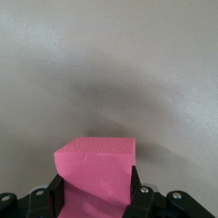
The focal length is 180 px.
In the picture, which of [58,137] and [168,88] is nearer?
[168,88]

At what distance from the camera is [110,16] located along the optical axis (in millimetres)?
214

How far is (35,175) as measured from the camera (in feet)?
0.831

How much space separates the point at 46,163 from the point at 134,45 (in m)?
0.198

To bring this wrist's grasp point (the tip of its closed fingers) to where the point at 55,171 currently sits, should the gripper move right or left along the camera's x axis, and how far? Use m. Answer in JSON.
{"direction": "left", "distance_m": 0.065}

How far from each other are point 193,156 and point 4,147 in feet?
0.861

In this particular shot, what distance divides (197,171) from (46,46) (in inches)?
9.71

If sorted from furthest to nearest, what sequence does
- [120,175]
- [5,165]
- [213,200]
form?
[5,165] → [213,200] → [120,175]

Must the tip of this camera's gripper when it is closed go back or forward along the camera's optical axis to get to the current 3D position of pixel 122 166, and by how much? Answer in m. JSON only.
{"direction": "back", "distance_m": 0.037}

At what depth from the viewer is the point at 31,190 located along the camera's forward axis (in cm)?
25.7

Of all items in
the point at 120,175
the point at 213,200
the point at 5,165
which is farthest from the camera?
the point at 5,165

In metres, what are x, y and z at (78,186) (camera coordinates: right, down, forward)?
(-0.023, 0.058, 0.131)

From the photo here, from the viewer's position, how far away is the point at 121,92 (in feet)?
0.710

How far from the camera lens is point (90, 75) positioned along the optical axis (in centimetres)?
22.5

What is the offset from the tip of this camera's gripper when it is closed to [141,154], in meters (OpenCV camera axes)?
(0.050, -0.004, 0.051)

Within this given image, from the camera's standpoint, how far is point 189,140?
0.201m

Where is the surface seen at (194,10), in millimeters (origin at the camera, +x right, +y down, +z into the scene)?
(94, -109, 191)

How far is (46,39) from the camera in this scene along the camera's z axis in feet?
0.776

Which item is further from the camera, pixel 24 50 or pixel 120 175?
pixel 24 50

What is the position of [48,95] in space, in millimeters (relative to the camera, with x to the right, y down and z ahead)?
(-82, -19, 240)

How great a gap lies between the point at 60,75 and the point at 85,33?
0.063m

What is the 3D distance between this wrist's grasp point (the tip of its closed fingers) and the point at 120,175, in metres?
0.043

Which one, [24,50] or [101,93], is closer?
[101,93]

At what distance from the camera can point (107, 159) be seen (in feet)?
0.415

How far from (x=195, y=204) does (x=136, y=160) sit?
0.122 meters

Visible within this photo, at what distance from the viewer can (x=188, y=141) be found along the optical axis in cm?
20.1

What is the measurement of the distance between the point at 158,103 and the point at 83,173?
0.121 m
